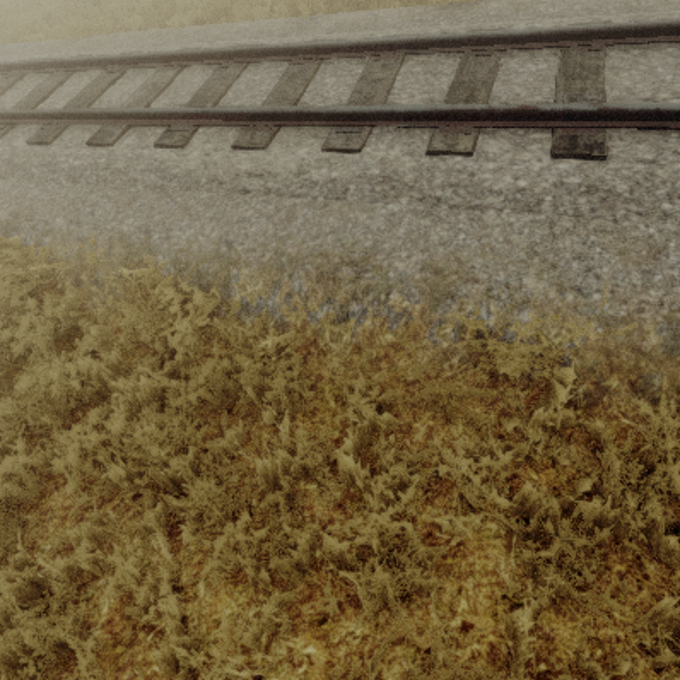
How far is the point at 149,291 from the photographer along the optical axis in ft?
16.7

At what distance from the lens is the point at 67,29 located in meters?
9.48

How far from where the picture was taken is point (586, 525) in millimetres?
3679

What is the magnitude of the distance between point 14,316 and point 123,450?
2220 millimetres

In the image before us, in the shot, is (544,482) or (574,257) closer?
(544,482)

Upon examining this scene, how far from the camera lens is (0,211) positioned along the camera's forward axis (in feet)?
20.3

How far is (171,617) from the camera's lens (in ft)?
12.4

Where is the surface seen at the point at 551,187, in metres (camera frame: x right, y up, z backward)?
(1.77, 1.34, -4.82)

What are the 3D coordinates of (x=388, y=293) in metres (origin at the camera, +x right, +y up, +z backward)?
(0.38, 0.42, -4.63)

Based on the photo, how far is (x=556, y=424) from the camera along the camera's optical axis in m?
4.00

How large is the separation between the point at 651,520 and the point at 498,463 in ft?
2.79

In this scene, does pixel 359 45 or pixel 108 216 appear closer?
pixel 108 216

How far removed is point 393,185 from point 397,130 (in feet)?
2.71

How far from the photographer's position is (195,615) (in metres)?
3.77

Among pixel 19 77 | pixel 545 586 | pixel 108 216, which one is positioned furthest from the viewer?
pixel 19 77

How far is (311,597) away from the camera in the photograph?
12.4 ft

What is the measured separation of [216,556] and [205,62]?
656 cm

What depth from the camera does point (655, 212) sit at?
15.0 feet

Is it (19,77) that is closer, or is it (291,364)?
(291,364)

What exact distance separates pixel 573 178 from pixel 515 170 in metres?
0.47

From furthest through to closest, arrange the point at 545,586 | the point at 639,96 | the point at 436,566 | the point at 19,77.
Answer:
1. the point at 19,77
2. the point at 639,96
3. the point at 436,566
4. the point at 545,586

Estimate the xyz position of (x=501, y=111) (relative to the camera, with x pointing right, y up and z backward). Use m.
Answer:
(1.49, 2.17, -5.17)

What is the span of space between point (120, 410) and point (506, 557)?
307 cm
